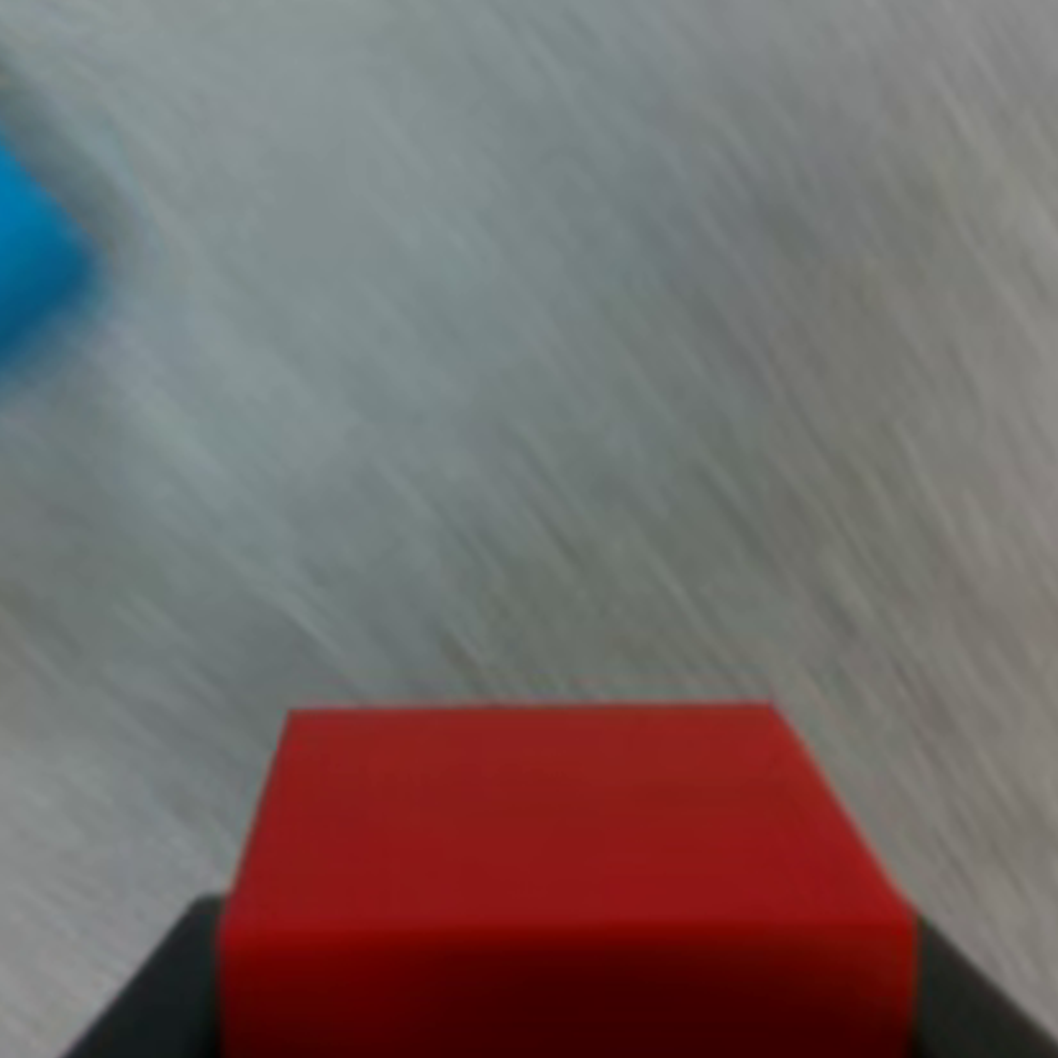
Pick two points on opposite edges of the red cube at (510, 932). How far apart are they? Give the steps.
Real size ~ 4.1 cm
Edge pixels: (221, 932), (913, 932)
Apparent size = 913 - 221 = 692 px
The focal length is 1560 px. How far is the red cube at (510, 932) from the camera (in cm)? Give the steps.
Depth = focal length * real size / apparent size = 1560 * 4.1 / 692 = 9.2 cm
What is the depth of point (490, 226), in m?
0.248
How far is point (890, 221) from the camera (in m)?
0.271
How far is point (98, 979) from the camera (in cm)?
25.8
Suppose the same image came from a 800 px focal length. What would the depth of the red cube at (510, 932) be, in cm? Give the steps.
Depth = focal length * real size / apparent size = 800 * 4.1 / 692 = 4.7 cm
